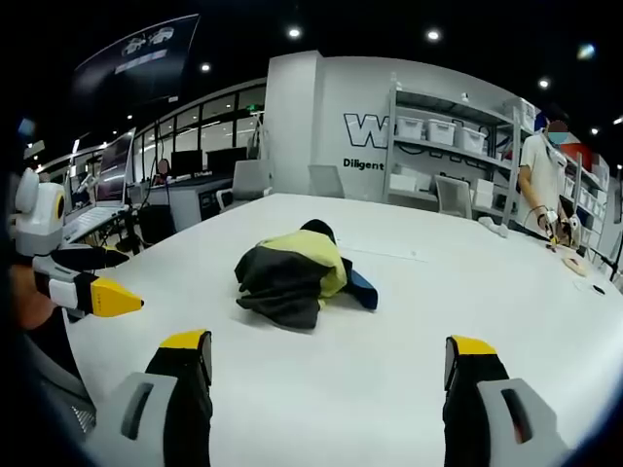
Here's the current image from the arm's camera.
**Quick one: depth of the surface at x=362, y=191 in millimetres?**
2612 millimeters.

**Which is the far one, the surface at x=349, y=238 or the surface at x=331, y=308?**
The surface at x=349, y=238.

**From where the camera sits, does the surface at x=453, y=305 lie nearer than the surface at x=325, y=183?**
Yes.

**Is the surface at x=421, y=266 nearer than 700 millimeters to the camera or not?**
Yes.

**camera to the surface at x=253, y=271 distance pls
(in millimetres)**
264 millimeters.

